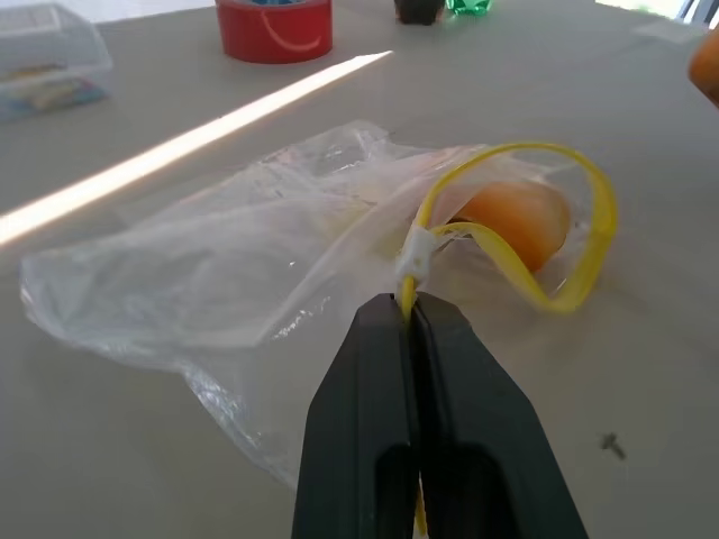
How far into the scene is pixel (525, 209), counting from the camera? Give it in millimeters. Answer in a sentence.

Measured from the camera, pixel (525, 209) is 181 millimeters away.

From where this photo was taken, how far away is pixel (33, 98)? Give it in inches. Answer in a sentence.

Along the camera's viewing axis, pixel (33, 98) is 12.5 inches out.

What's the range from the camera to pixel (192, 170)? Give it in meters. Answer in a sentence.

In camera coordinates, pixel (192, 170) has a depth of 0.269 meters.

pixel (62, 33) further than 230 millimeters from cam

Yes

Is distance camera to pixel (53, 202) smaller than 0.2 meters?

No

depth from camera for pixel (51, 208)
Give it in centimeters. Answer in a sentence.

Pixel (51, 208) is at a depth of 23.9 centimeters.

